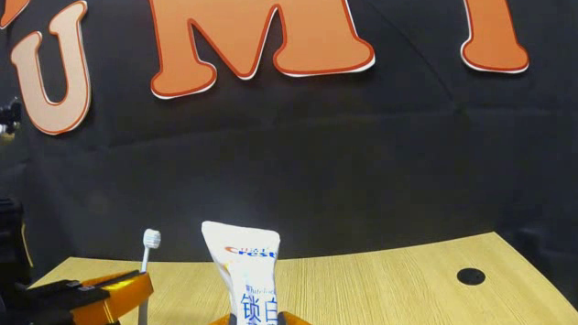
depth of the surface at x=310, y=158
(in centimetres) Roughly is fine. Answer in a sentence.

Relative to the camera, the surface at x=310, y=158 sits at a depth of 47 cm.

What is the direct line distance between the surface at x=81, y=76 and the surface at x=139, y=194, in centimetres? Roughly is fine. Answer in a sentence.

distance from the surface at x=81, y=76 to the surface at x=139, y=194 is roughly 30 cm

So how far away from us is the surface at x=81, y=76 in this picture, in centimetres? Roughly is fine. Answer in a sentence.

As far as I can tell, the surface at x=81, y=76 is 44 cm from the camera.

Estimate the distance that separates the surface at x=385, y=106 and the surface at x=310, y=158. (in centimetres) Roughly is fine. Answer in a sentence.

The Euclidean distance from the surface at x=385, y=106 to the surface at x=310, y=158 measures 15 cm.

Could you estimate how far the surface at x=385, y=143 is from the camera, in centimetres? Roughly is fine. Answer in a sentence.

From where the picture was taken, the surface at x=385, y=143 is about 45 cm away.

